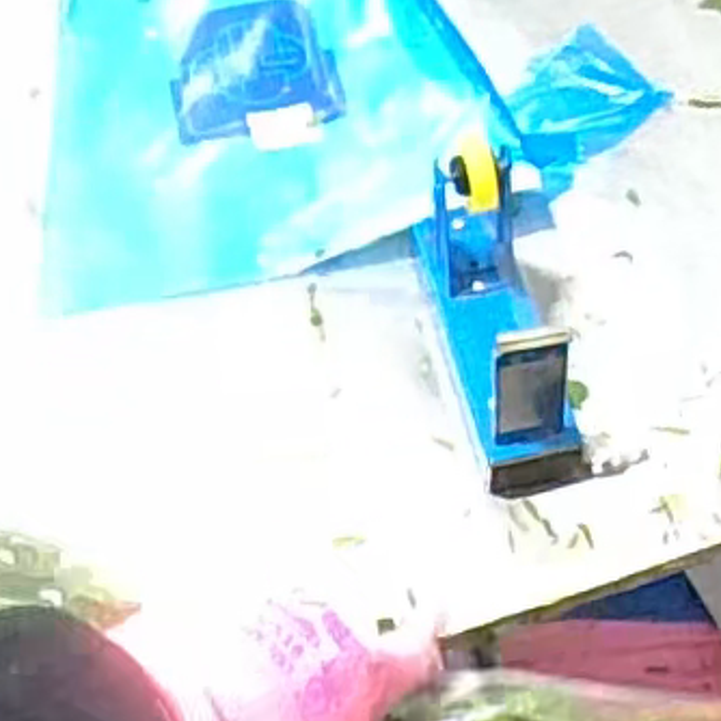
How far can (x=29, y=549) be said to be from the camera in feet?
1.35

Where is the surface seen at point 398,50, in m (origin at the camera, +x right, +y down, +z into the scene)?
(0.029, -0.230, 0.919)

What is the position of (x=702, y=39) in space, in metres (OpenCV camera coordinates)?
(0.261, -0.245, 0.924)

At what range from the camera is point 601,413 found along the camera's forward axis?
0.76 metres

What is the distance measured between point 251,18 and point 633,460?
47.2 centimetres

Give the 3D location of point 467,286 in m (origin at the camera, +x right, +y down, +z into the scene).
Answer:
(0.070, -0.048, 0.790)

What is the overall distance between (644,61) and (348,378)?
1.149 ft

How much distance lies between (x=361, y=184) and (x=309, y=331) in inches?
4.61

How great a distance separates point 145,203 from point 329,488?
0.812 ft

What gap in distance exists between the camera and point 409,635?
69.4 cm

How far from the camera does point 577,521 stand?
724mm

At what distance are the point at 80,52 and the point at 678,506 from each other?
0.56 m

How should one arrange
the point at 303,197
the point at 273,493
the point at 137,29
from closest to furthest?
the point at 273,493 < the point at 303,197 < the point at 137,29

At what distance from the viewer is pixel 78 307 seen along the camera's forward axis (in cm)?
81.9

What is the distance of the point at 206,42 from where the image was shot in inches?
37.51

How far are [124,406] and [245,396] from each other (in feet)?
0.25

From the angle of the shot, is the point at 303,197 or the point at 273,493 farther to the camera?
the point at 303,197

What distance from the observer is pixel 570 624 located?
1.21 m

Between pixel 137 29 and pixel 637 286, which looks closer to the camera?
pixel 637 286

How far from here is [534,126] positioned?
882 mm

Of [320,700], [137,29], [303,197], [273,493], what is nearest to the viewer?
[320,700]

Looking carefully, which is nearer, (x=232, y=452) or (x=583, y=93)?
(x=232, y=452)

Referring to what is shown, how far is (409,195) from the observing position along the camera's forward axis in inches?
33.63
